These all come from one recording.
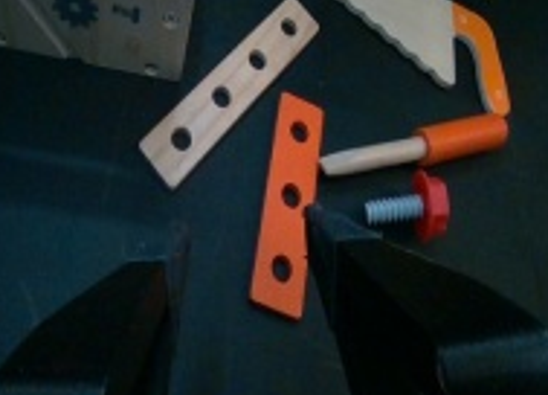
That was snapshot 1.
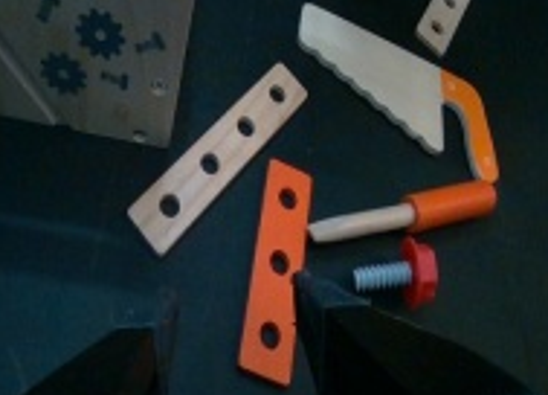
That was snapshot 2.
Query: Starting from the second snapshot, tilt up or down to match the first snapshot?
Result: Down.
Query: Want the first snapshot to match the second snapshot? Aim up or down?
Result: Up.
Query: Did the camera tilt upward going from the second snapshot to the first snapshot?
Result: No.
